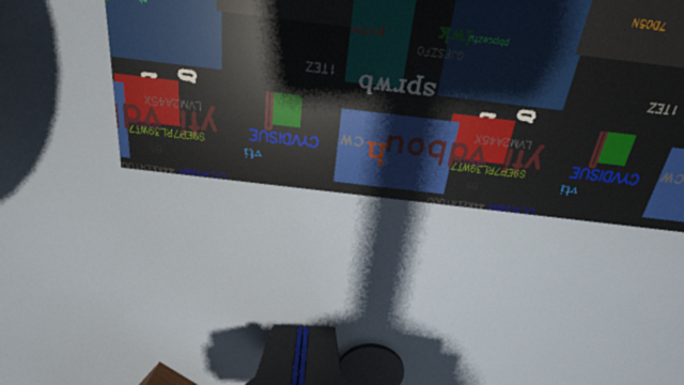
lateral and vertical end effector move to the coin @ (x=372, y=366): Right by 25 millimetres, down by 7 millimetres
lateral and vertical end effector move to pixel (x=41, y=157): Left by 77 millimetres, up by 69 millimetres
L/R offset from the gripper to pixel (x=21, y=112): Left by 78 millimetres
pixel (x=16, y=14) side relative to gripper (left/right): Left
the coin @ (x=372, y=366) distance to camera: 147 millimetres
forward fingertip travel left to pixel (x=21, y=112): 6 millimetres
